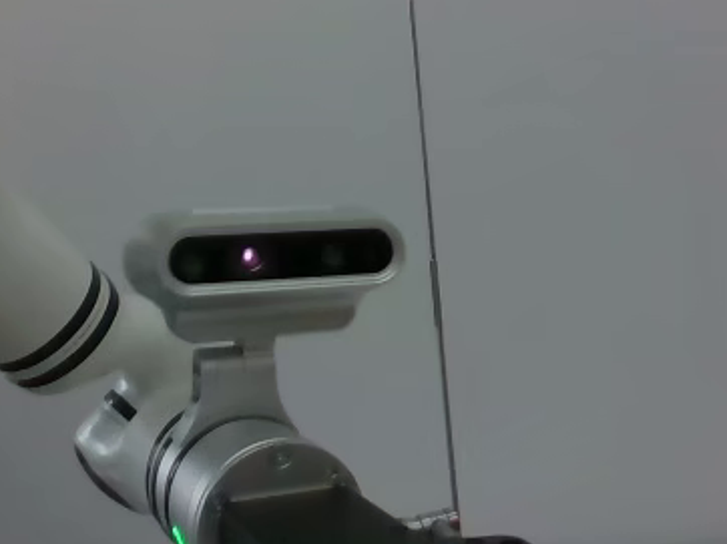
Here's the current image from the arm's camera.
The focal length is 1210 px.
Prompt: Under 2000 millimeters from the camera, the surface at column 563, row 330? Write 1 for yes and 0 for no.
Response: 1

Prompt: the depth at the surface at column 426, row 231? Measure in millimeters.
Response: 798 millimeters, roughly.

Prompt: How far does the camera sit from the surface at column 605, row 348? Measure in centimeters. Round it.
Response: Around 81 centimeters.

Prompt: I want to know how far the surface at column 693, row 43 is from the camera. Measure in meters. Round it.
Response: I'd estimate 0.80 meters.

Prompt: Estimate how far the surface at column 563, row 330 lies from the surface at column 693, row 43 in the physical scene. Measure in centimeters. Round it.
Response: Somewhere around 21 centimeters.

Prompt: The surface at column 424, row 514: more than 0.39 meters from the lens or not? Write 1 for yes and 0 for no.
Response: 1

